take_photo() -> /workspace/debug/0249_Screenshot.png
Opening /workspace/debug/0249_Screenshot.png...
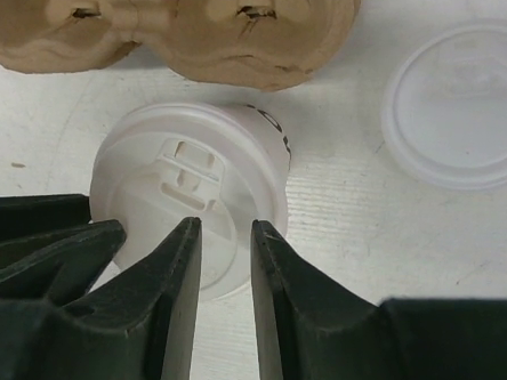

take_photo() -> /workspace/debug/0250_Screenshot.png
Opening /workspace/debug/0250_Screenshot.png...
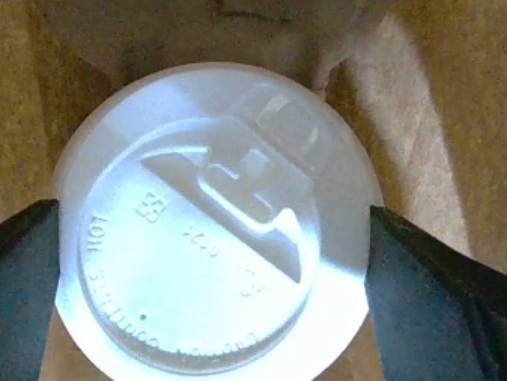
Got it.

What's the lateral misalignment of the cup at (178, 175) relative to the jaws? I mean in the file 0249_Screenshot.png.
Looks like 1.8 cm to the left.
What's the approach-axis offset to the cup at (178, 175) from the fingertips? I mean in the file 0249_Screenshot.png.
The cup at (178, 175): 3.1 cm.
